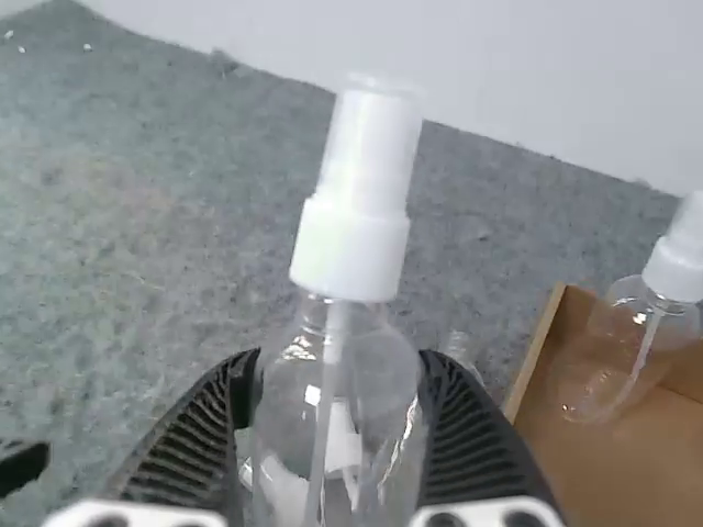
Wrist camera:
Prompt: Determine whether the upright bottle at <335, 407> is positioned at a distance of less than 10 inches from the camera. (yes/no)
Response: yes

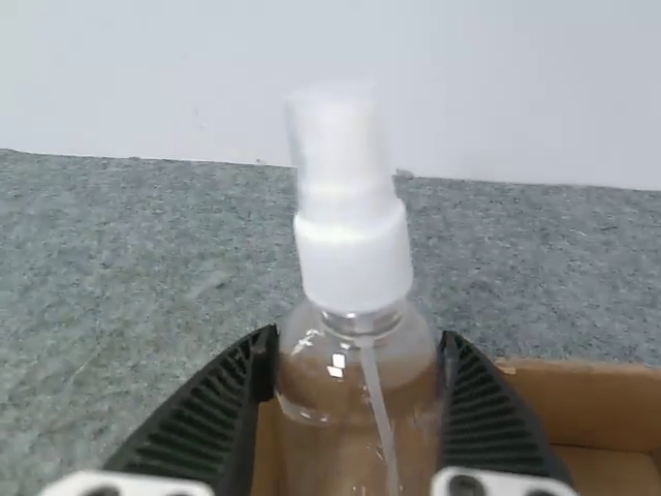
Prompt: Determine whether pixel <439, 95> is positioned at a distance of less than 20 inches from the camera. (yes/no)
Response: yes

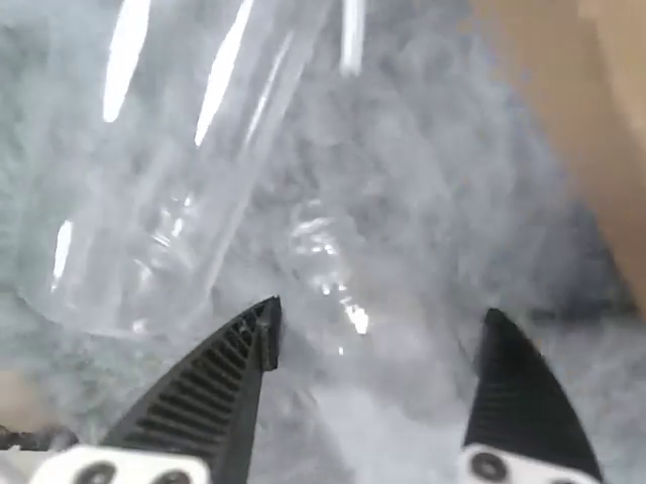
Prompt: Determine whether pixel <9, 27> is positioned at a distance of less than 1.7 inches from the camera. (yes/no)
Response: no

